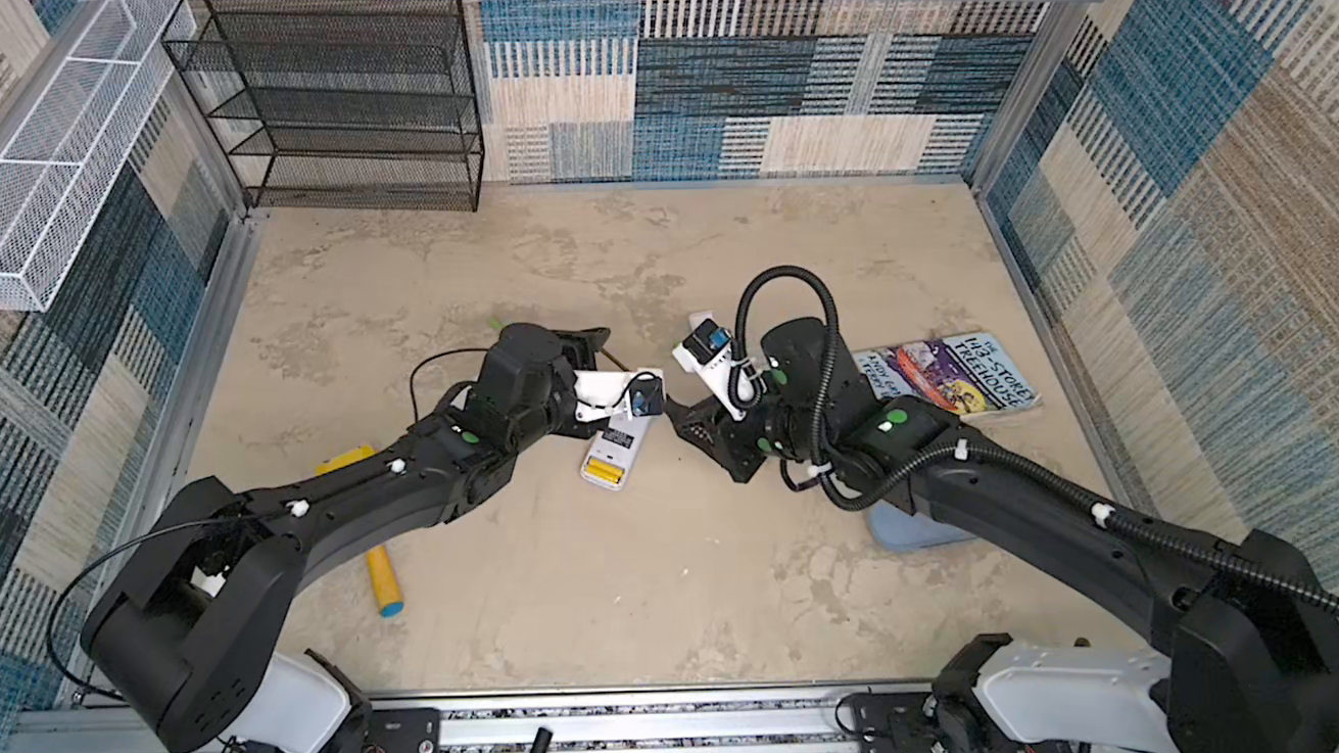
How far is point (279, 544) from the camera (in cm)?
45.9
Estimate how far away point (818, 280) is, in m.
0.663
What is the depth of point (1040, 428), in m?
0.964
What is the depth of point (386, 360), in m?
1.042
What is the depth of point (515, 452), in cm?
67.2
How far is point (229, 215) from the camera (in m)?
1.261
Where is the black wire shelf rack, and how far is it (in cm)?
(318, 93), 113.0 cm
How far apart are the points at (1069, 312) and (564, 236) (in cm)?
71.6
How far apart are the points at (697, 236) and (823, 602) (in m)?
0.534
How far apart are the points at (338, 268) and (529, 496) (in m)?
0.463
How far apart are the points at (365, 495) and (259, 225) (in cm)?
79.8
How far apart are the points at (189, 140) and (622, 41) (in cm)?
64.5
